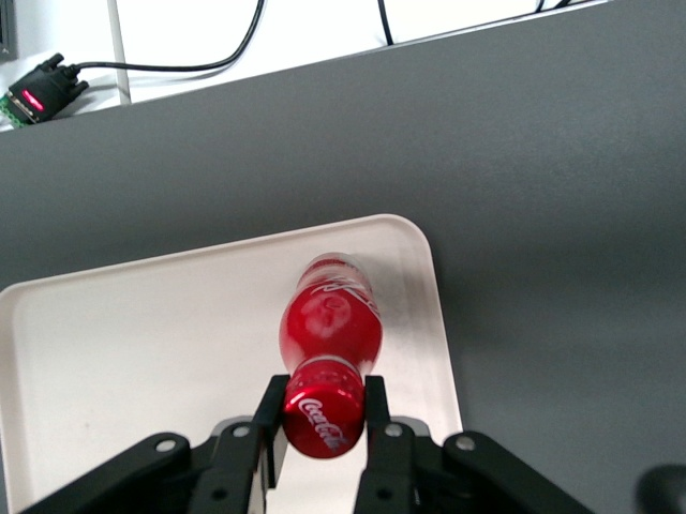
How far into the scene is the spot at pixel (250, 196), counting from the camera?
Looks like 34 centimeters.
What is the distance between the camera and the spot at pixel (73, 161)?
Depth: 35 centimeters.
Let me check the distance from the spot at pixel (73, 161) to the spot at pixel (296, 211).
20 centimeters or so.
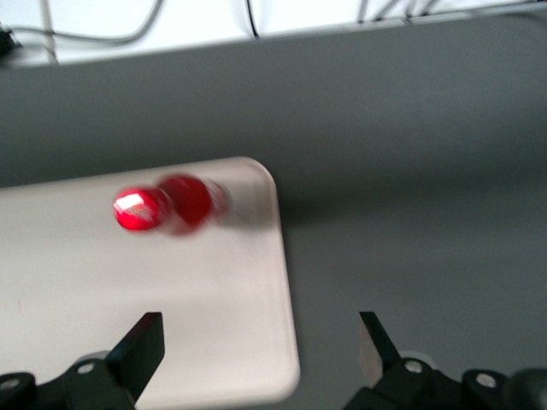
How far into the scene is the spot at pixel (371, 264), counting from the camera?
Looks like 37 centimeters.
What is the distance between the camera and the spot at pixel (185, 218)?
Depth: 22 centimeters.
Let me check the distance from the spot at pixel (490, 229) to the spot at pixel (292, 196).
23 centimeters or so.
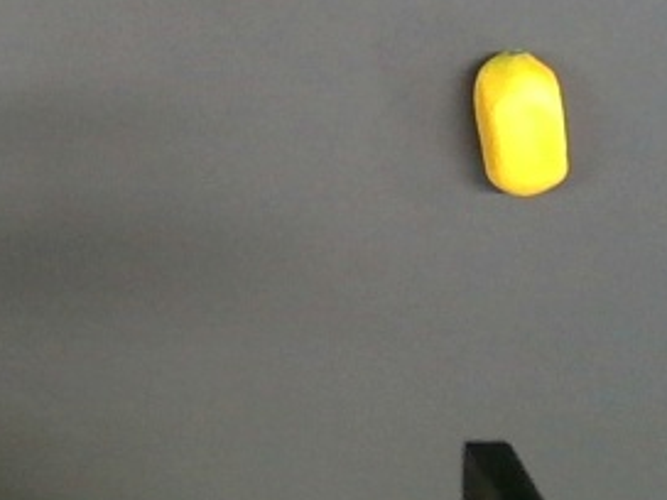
How far into the scene is the spot at pixel (548, 447), counting from the camera?
Looks like 64 centimeters.
What is the distance between the camera and the spot at pixel (38, 182)?
Depth: 55 centimeters.
Let me check the distance from the spot at pixel (155, 319) to the spot at pixel (38, 182).
11 centimeters or so.
